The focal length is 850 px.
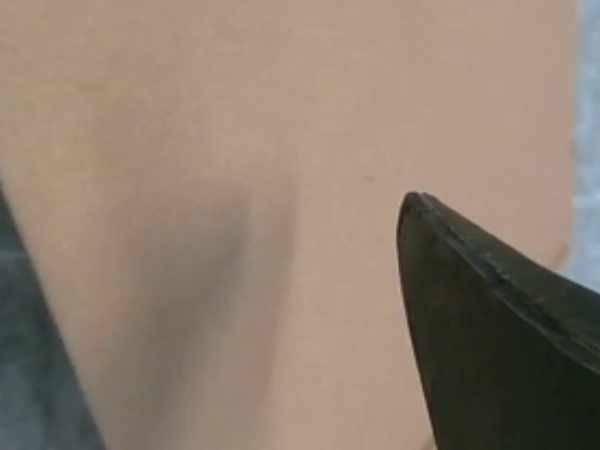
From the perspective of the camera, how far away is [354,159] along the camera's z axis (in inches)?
8.17

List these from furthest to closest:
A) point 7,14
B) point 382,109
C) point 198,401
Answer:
point 382,109, point 198,401, point 7,14

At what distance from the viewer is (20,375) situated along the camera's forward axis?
0.811 ft

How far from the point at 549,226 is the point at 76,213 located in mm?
245

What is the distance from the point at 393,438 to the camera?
0.926 feet

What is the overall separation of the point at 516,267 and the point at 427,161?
0.131 m

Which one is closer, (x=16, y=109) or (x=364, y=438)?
(x=16, y=109)

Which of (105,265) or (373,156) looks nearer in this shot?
(105,265)

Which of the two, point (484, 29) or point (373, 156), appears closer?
point (373, 156)

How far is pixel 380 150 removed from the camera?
0.217m

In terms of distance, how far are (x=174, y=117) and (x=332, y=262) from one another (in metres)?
0.074

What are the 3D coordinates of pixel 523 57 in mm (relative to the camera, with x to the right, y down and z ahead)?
(71, -54, 275)

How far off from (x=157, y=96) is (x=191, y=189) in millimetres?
23

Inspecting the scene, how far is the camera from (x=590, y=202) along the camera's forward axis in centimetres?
59.3

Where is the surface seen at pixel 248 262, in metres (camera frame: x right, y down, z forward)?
(-0.011, 0.008, 0.186)

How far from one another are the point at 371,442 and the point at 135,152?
0.153 meters

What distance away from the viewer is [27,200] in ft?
0.436

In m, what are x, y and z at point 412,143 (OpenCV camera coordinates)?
(0.030, -0.022, 0.230)

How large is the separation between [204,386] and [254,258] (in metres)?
0.030

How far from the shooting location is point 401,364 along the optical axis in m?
0.271

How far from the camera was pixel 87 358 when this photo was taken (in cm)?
15.7

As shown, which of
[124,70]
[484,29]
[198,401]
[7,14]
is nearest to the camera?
[7,14]

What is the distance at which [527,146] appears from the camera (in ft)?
0.989
